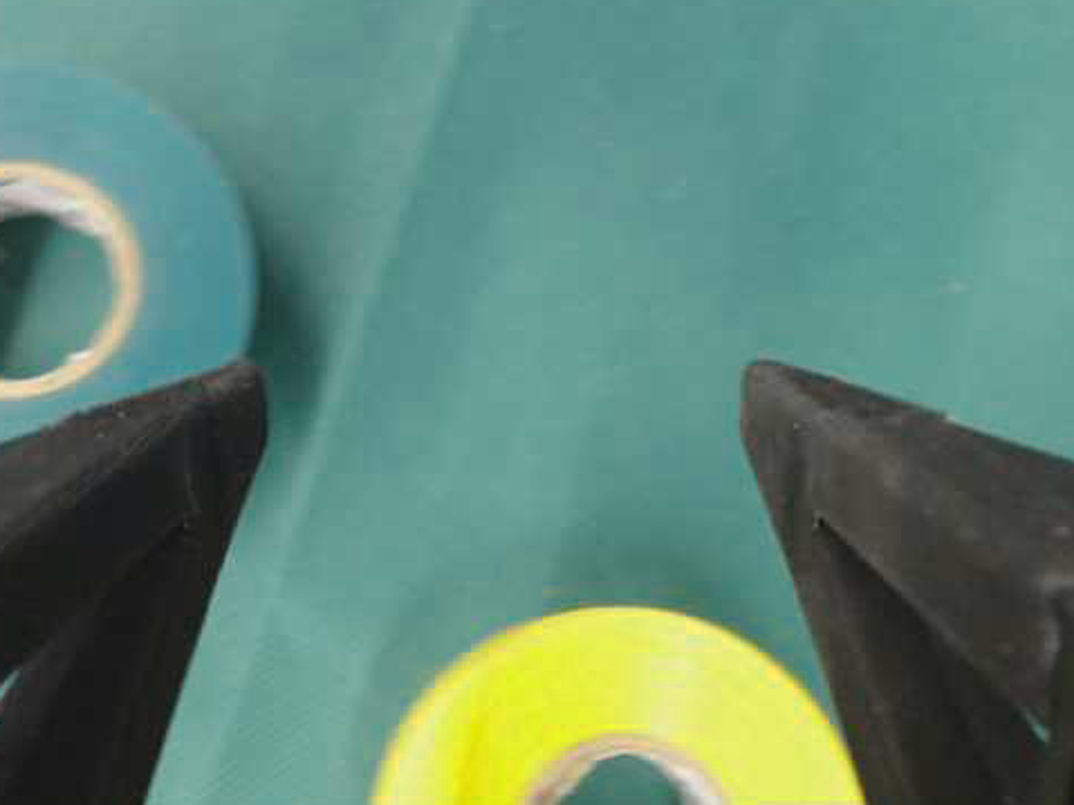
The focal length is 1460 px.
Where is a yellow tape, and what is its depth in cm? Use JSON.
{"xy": [559, 694], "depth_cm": 21.7}
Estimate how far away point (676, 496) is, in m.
0.243
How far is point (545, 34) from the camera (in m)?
0.258
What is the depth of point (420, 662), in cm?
23.1
